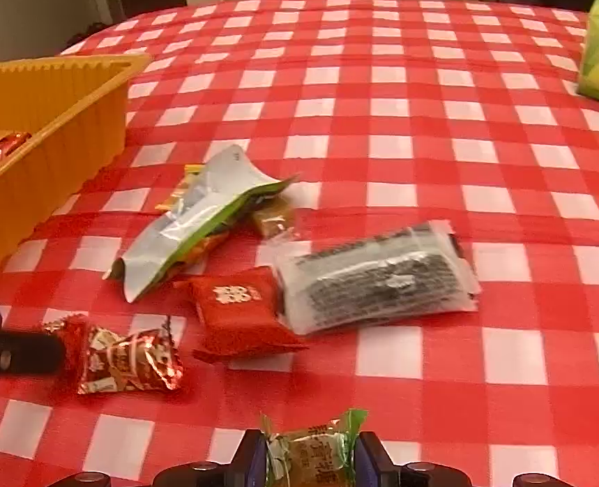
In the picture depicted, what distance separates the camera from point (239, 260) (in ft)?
0.870

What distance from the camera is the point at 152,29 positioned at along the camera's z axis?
58.8 cm

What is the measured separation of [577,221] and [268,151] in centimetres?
19.8

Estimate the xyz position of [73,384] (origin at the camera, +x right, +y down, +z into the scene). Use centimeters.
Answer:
(-10.6, 6.3, 22.1)

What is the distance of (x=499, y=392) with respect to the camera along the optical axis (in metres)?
0.195

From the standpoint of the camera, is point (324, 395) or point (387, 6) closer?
point (324, 395)

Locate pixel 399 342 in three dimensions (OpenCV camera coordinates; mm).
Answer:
(43, 42, 218)

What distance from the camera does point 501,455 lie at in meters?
0.175

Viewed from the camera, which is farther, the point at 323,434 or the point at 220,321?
the point at 220,321

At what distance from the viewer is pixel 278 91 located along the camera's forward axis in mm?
409

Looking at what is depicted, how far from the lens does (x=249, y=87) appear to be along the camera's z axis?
1.373ft

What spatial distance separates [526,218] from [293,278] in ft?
0.450

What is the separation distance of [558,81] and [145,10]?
125.75 inches

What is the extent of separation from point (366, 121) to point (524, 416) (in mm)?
235

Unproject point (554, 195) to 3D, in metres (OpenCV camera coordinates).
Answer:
(0.150, -0.033, 0.282)

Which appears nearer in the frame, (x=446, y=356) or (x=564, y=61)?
(x=446, y=356)

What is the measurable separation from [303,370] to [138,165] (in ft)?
0.680

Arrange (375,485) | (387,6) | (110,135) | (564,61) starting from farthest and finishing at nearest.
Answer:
(387,6)
(564,61)
(110,135)
(375,485)

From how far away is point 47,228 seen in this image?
0.308 meters

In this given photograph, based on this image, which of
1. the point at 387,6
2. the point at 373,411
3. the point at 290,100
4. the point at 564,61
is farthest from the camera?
the point at 387,6

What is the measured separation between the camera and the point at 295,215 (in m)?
0.281

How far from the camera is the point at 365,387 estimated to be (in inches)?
8.05

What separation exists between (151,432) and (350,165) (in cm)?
19.6
